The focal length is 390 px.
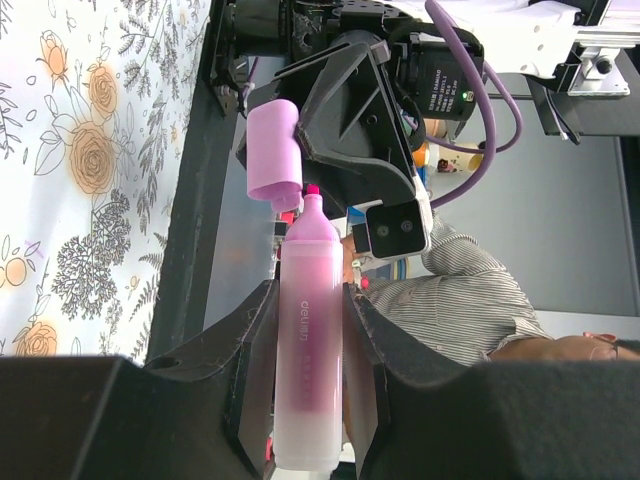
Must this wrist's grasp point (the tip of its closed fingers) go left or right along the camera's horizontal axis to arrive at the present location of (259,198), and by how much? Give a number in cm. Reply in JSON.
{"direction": "left", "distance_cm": 2.0}

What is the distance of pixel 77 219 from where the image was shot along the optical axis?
212mm

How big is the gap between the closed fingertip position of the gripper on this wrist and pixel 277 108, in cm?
7.5

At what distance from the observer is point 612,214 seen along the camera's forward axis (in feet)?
8.51

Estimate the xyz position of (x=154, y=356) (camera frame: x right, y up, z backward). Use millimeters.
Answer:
(-127, -91, -314)

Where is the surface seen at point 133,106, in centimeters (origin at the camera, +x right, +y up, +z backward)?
(-11.9, 9.2, -26.0)

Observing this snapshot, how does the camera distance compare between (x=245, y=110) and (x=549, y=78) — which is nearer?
(x=549, y=78)

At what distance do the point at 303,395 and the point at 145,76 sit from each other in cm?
24.6

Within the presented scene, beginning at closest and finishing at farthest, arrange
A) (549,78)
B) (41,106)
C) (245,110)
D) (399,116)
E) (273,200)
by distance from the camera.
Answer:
(273,200), (41,106), (399,116), (549,78), (245,110)

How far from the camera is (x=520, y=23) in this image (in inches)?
13.99

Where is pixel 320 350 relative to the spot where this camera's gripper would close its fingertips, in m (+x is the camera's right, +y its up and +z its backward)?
(0.004, -0.020, 0.011)

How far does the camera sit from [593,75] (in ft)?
2.54

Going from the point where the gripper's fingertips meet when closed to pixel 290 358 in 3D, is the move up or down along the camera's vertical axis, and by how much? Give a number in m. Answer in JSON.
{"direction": "down", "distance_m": 0.022}

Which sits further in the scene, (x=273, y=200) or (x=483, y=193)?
(x=483, y=193)

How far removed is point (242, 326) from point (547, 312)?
9.047 feet

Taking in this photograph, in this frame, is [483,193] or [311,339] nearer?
[311,339]

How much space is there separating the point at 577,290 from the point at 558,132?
7.209 feet

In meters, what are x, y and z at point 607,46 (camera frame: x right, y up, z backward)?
(0.558, 0.372, -0.732)

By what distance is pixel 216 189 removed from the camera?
44.2 centimetres

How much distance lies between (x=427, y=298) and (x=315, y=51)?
0.79m

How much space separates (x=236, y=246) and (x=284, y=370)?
1.377 feet

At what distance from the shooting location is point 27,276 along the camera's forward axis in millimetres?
180

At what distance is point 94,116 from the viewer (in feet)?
0.72

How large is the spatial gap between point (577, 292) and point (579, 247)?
0.996 feet

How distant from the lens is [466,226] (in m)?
2.60

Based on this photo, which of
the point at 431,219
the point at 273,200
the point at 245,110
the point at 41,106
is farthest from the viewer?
the point at 245,110

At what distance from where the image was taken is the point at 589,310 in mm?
2418
